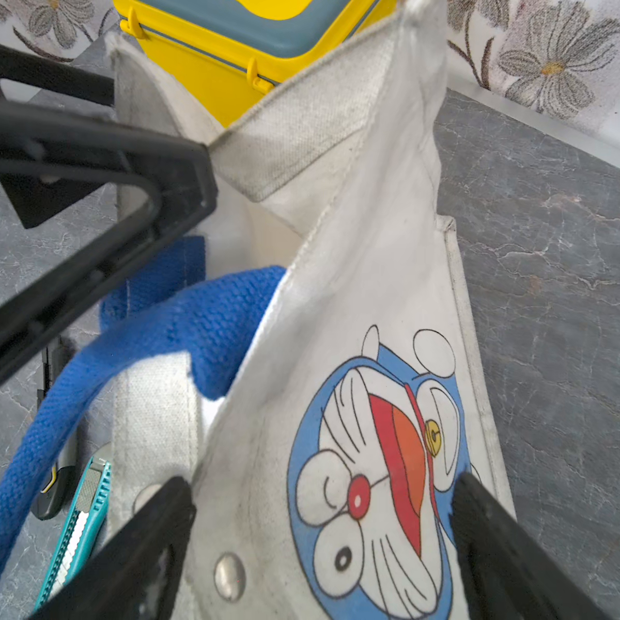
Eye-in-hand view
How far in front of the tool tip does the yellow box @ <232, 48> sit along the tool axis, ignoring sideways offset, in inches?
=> 9.3
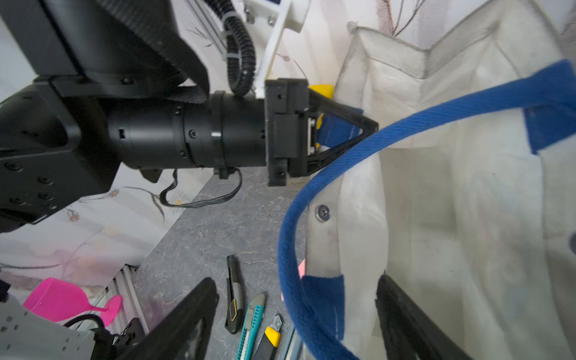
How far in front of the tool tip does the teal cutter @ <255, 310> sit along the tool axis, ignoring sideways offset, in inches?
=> 7.2
